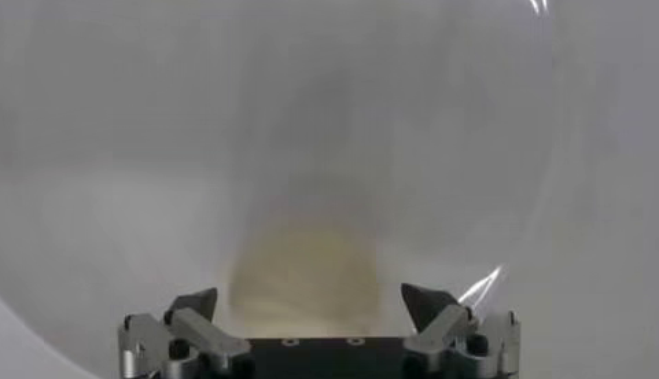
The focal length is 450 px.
point <536, 65> depth from viewpoint (mm) ... 261
point <173, 29> depth from viewpoint (mm) ... 217
point <617, 273> depth from viewpoint (mm) ... 323
point <614, 352> depth from viewpoint (mm) ... 335
point <271, 117> depth from viewpoint (mm) ... 238
point <217, 365> depth from viewpoint (mm) ... 143
point <614, 352> to point <217, 365> straight line (mm) ... 310
